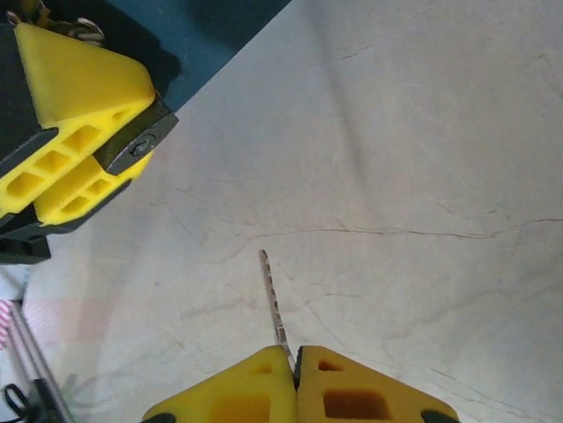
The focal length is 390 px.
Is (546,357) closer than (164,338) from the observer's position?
Yes

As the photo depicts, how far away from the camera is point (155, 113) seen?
140mm

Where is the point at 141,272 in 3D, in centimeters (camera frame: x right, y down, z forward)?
(-10.9, 4.8, 30.9)

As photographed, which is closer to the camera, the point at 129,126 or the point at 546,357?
the point at 546,357

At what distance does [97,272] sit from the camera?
376 mm

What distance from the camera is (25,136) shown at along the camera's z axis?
4.36 inches

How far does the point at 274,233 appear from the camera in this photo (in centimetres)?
20.4

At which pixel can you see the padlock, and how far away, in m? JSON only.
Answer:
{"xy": [142, 144], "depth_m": 0.144}

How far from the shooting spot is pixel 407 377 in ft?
0.468

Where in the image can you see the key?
[270,296]

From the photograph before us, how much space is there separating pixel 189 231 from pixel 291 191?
9.6 centimetres

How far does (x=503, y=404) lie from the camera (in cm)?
11.9

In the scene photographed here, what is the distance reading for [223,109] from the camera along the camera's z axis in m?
0.252

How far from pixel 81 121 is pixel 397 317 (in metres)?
0.128

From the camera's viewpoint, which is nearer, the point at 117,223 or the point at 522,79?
the point at 522,79

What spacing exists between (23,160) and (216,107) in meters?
0.156

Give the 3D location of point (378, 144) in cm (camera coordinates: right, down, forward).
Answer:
(4.1, -2.8, 16.5)

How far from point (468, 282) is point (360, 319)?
47 mm

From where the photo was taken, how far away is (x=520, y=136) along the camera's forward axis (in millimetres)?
125
